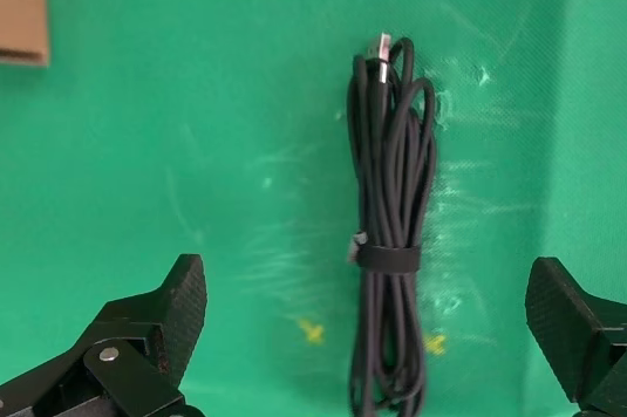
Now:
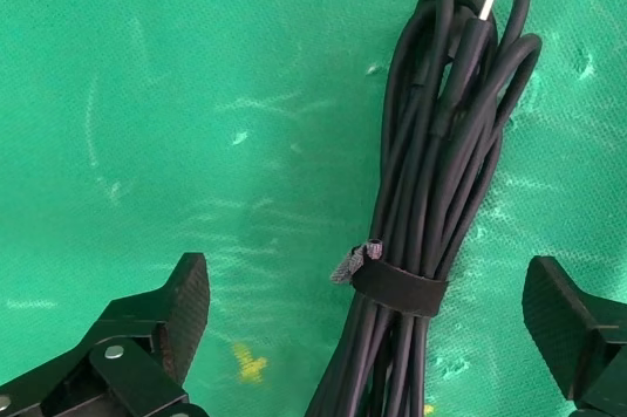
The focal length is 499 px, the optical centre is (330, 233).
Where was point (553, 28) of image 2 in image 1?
[451, 56]
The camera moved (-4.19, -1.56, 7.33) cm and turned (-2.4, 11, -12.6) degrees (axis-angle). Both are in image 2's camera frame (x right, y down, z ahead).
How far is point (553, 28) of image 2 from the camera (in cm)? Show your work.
In image 1: (451, 56)
Lens distortion: small
Corrected for the turn = (451, 56) rotated by (2.4, -11, 12.6) degrees = (392, 59)
Shift in x = 392 − 553 = -161 px
Pixels from centre = 392 − 330 = 62 px
Depth = (focal length × move right − pixels from centre × move ahead) / shift = (499 × (-4.19) − 62 × 7.33) / (-161) = (-2090.81 − 454.46) / (-161) = -2545.27 / (-161) = 15.8 cm
